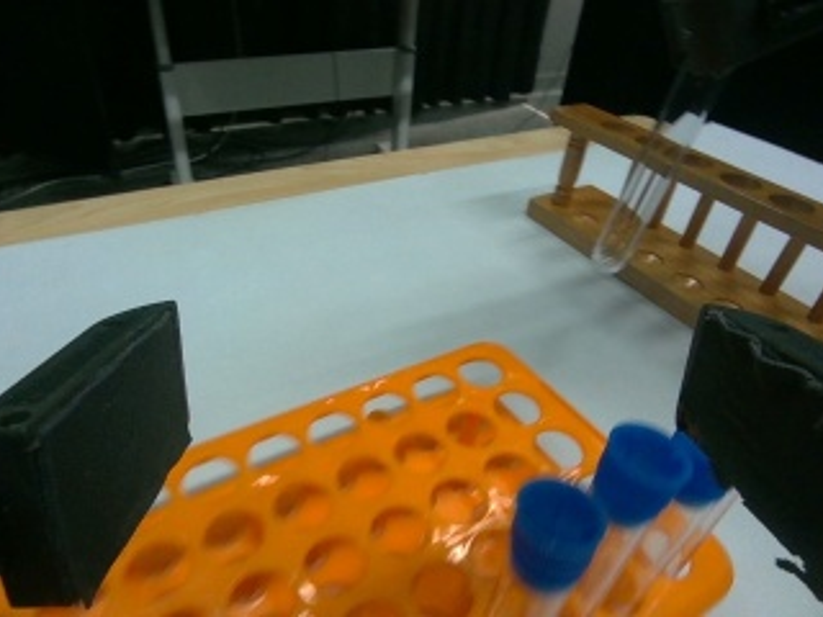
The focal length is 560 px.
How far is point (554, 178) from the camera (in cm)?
50.9
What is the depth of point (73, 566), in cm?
6.4
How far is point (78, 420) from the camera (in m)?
0.064
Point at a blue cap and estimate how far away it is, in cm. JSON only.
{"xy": [559, 523], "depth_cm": 10.0}
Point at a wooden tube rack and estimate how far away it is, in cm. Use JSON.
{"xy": [685, 276], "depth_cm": 36.3}
